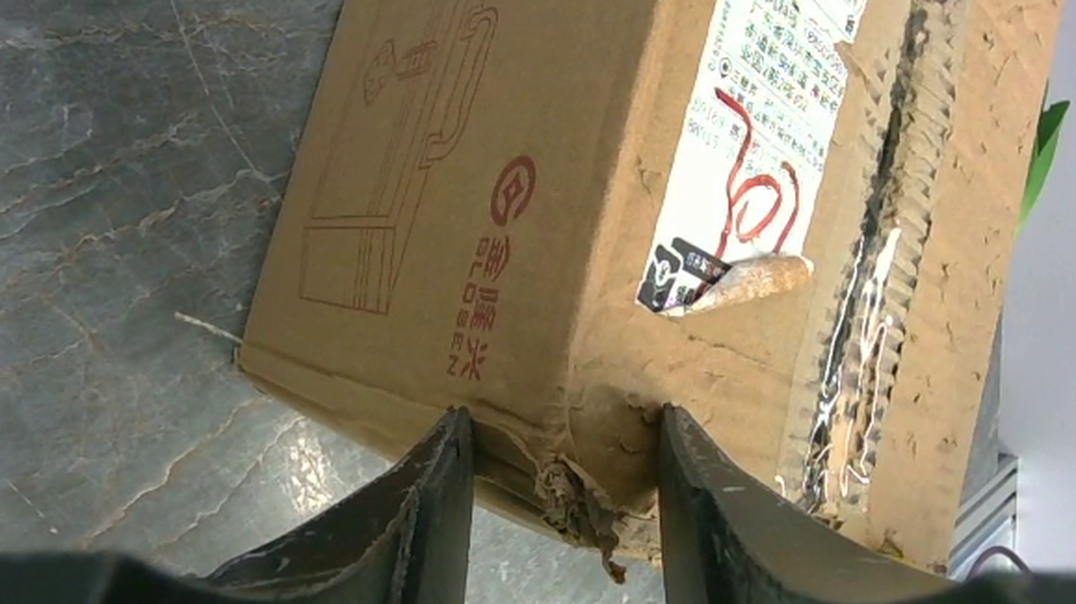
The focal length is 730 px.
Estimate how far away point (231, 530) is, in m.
0.272
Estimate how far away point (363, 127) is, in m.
0.218
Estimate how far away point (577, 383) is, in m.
0.127
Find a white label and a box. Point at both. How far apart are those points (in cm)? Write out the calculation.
White label: at (770, 90), depth ≈ 15.4 cm
Box: at (551, 62), depth ≈ 15.0 cm
Offset in the image plane ≈ 4.7 cm
Depth offset = 15.4 - 15.0 = 0.4 cm
Total distance = sqrt(offset in the image plane^2 + depth offset^2) = sqrt(4.7^2 + 0.4^2) = 4.7 cm
